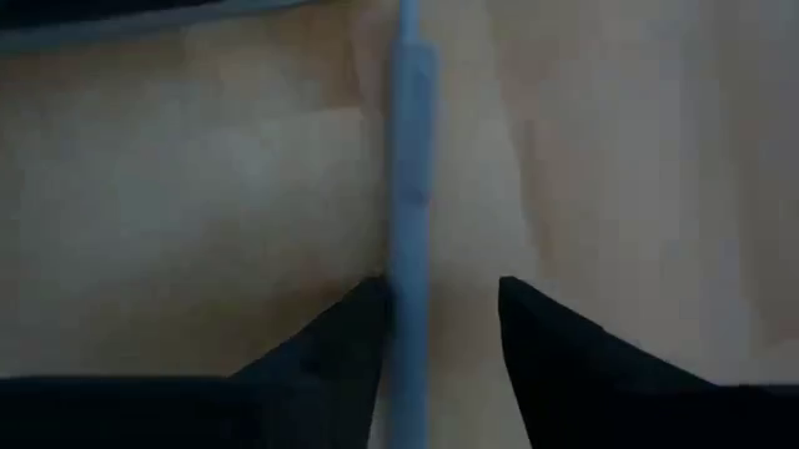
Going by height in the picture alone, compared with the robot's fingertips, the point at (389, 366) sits lower.
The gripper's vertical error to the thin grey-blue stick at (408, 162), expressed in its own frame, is 3.2 centimeters up.
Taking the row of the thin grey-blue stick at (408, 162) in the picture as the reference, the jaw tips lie below it.
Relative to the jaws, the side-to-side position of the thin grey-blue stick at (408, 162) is 0.8 centimeters left.
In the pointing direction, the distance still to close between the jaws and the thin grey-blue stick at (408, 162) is 1.7 centimeters.
